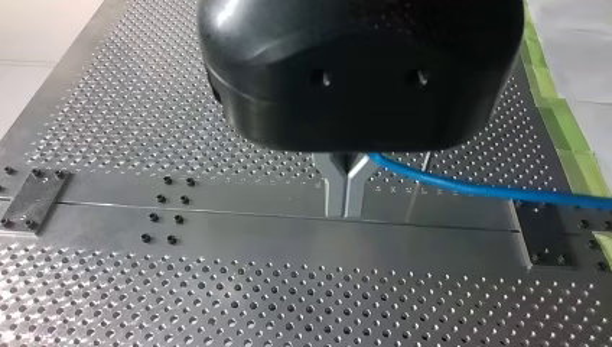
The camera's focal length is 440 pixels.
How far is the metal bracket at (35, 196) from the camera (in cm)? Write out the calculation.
Real span ≈ 9.1 cm
Edges: (16, 232), (50, 171)
Span in pixels = √((50 - 16)² + (232 - 171)²) = 70 px
Distance from the camera = focal length · real span / span in pixels = 440 · 9.1 / 70 = 57.2 cm
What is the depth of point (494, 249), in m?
0.519
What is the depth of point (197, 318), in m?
0.458
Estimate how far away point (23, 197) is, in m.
0.548
